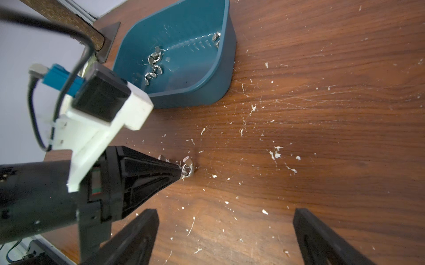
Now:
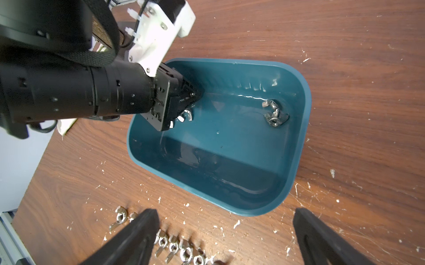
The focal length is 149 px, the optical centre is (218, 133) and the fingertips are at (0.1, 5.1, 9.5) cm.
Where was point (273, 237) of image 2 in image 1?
[229, 128]
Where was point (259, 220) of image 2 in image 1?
[219, 120]
